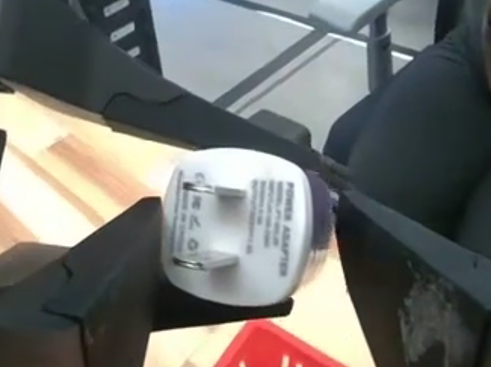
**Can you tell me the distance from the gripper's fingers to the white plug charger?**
1.9 centimeters

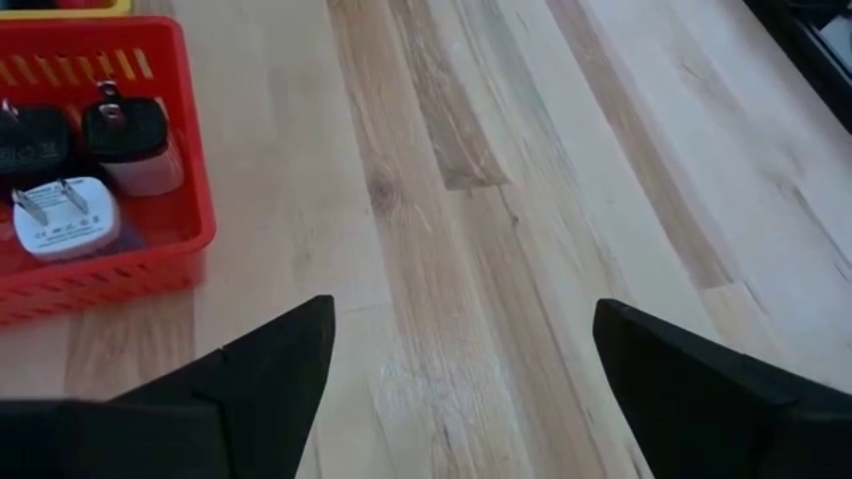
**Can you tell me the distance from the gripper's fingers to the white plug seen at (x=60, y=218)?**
15.5 centimeters

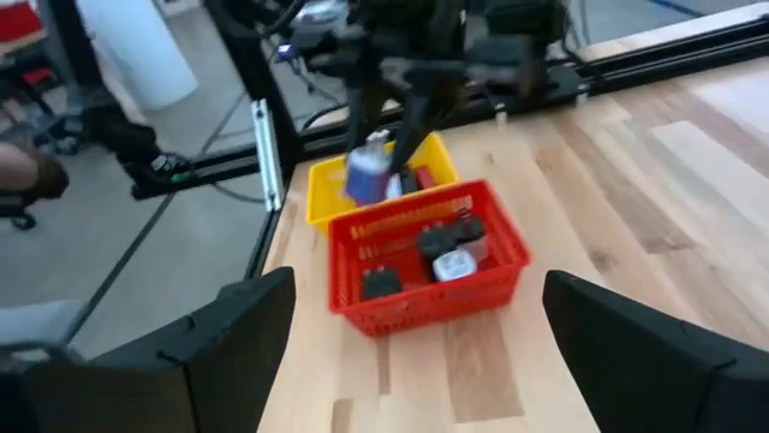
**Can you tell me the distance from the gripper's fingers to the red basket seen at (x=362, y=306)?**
18.7 centimeters

